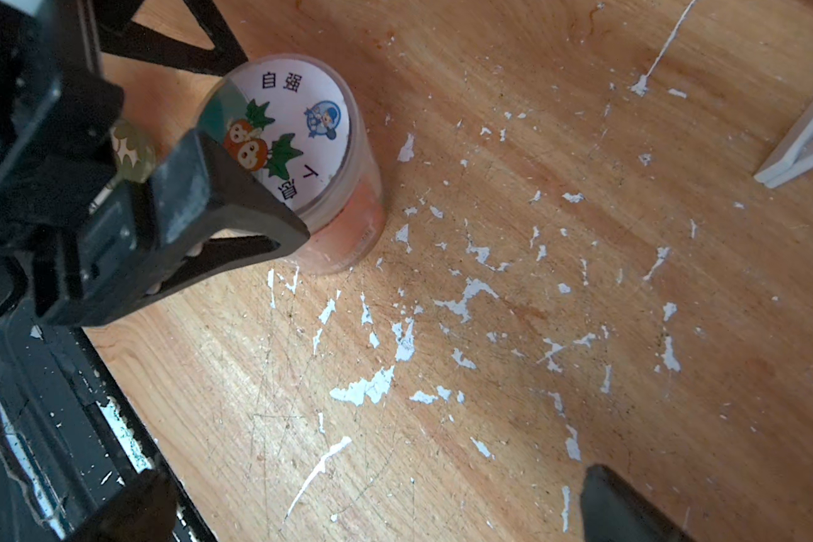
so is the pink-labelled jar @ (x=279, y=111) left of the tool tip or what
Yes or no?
Yes.
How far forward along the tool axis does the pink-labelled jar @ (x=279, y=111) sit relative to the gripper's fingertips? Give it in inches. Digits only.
5.1
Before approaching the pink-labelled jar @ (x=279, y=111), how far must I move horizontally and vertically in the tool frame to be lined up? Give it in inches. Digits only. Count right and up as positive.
(-1.7, 2.2)
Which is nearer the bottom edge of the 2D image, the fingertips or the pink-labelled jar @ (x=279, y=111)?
The fingertips.
